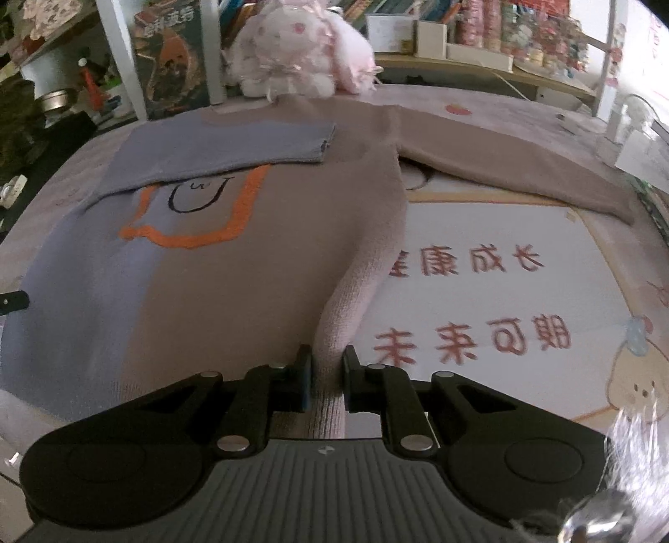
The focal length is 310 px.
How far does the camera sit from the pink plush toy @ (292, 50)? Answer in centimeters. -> 34.8 centimeters.
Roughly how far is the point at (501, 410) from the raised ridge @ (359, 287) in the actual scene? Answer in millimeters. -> Around 113 millimeters.
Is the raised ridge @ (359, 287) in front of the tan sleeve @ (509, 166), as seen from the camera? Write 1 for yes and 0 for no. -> 1
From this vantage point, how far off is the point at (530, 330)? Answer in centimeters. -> Roughly 16.3 centimeters from the viewpoint.
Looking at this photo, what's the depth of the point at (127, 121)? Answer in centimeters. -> Looks like 53.2 centimeters.
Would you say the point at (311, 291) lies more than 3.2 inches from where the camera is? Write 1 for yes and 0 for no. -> 1
